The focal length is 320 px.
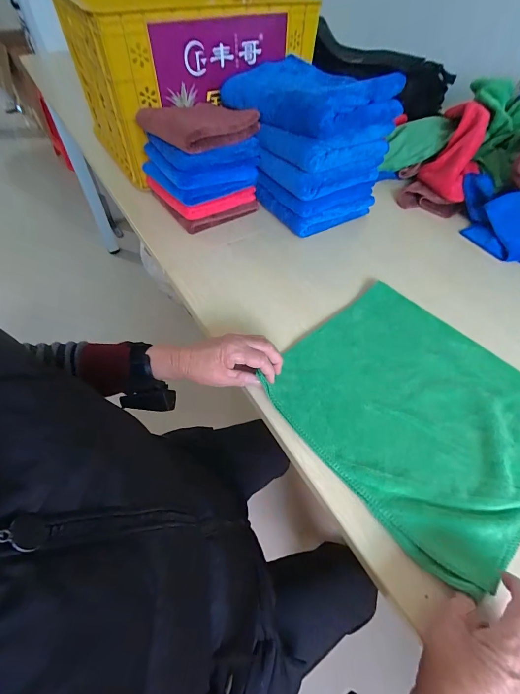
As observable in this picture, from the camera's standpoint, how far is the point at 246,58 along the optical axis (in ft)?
2.25

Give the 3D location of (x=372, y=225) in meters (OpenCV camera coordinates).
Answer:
(0.241, -0.259, 0.682)

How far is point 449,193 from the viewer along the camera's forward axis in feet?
2.43

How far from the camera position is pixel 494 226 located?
2.155 ft

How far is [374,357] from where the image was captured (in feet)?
1.51

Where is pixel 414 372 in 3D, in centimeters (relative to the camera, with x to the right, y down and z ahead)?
(21.9, 3.6, 45.2)

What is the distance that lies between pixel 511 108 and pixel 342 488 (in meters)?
1.01

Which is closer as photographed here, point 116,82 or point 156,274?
point 116,82

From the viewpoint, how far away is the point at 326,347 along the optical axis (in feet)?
1.55

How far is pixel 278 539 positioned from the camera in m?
1.02

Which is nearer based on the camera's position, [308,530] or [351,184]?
[351,184]

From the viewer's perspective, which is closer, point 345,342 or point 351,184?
point 345,342

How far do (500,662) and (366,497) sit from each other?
0.15m

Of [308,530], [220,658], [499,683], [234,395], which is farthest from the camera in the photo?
[308,530]

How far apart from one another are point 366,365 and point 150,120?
59.5cm

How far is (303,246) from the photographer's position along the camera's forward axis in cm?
63.5

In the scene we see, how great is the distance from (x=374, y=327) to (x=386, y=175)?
54.0cm

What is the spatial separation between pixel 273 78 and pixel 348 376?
583 millimetres

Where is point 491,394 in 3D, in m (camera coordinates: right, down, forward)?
(0.320, 0.065, 0.439)

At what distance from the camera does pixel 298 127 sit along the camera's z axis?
0.53m

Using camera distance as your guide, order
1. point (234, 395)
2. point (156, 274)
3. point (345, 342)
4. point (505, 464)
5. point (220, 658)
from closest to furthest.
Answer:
1. point (220, 658)
2. point (505, 464)
3. point (345, 342)
4. point (234, 395)
5. point (156, 274)

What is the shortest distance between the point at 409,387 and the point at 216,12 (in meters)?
0.80

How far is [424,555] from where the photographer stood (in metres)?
0.32
